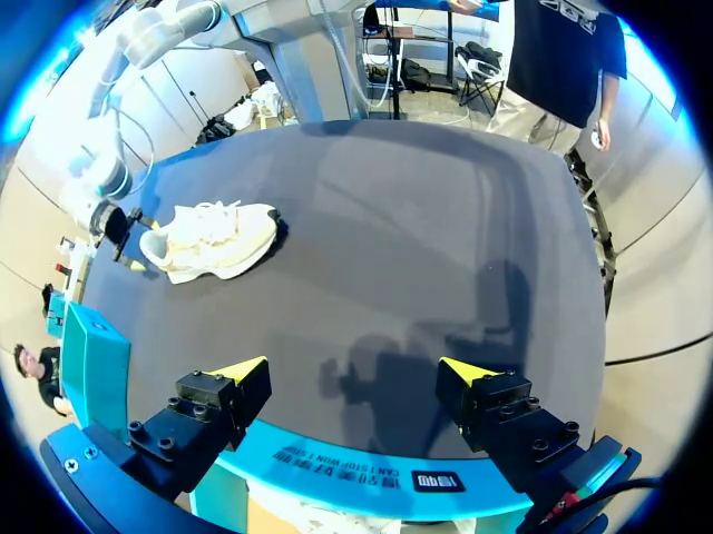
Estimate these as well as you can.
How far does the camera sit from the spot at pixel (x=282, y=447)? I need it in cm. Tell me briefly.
The depth is 21.6 cm.

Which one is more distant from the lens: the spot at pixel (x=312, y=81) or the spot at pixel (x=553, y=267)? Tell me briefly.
Farther: the spot at pixel (x=312, y=81)

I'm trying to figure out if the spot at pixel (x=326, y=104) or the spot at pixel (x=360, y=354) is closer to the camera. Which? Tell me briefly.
Closer: the spot at pixel (x=360, y=354)

